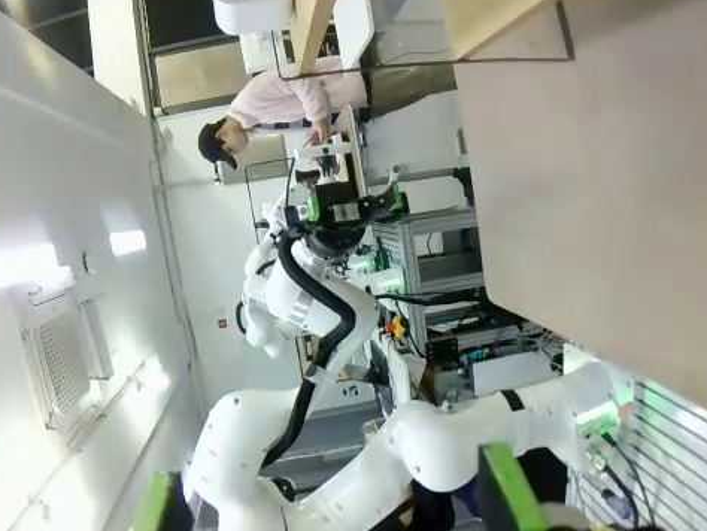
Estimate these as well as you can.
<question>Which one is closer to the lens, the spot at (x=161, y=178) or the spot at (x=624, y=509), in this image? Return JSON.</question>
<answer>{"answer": "spot at (x=624, y=509)"}</answer>
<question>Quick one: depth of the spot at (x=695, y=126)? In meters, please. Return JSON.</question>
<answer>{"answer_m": 0.42}</answer>
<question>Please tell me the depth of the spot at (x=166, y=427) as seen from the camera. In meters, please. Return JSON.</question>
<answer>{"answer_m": 4.39}</answer>
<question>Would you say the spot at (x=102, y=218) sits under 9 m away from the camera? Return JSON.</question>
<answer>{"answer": true}</answer>
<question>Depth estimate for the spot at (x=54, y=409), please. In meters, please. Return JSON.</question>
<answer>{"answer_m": 2.47}</answer>
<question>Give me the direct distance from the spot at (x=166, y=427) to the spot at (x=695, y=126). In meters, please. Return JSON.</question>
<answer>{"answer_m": 4.70}</answer>
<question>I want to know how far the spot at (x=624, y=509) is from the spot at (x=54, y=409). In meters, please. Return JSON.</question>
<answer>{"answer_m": 2.69}</answer>
